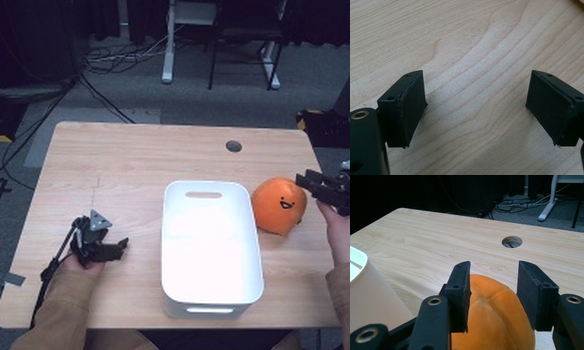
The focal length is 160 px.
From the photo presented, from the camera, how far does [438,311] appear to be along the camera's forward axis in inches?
2.45

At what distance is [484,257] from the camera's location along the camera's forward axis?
1.193 ft

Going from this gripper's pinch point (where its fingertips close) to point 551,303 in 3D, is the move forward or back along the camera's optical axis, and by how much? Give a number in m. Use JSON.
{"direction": "back", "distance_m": 0.041}

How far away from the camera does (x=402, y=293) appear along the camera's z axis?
33.6 cm

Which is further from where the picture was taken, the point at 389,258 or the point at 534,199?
the point at 534,199

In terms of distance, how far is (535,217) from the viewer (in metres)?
1.593

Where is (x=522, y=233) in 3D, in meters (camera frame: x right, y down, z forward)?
(0.143, -0.074, 0.399)

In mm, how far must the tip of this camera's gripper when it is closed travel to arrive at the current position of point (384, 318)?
157

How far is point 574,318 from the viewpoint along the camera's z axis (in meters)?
0.053

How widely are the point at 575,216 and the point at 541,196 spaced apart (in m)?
0.693

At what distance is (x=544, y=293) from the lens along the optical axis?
0.069 metres

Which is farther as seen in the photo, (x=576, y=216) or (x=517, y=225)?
(x=576, y=216)

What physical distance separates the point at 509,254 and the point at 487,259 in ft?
0.161

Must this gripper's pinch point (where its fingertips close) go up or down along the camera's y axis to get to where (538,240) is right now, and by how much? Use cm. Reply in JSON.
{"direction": "up", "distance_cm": 5.8}

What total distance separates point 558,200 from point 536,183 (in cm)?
33.0

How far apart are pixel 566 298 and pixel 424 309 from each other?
59 millimetres

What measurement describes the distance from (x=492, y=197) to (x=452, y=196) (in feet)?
1.478

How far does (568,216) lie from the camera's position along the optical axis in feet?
4.898

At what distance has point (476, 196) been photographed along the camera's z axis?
5.279ft

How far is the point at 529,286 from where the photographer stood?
0.082 metres

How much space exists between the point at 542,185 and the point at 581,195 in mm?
654

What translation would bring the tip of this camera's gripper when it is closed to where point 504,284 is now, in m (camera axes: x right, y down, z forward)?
(0.053, 0.035, 0.187)

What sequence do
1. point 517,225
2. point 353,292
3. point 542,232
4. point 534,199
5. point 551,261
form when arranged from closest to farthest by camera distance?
point 353,292 < point 551,261 < point 542,232 < point 517,225 < point 534,199

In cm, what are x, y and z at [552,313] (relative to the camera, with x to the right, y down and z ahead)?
(3.9, 2.3, 6.9)

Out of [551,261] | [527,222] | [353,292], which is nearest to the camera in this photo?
[353,292]

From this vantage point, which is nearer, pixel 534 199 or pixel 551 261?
pixel 551 261

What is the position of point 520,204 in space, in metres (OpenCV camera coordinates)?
(0.650, -0.702, 1.865)
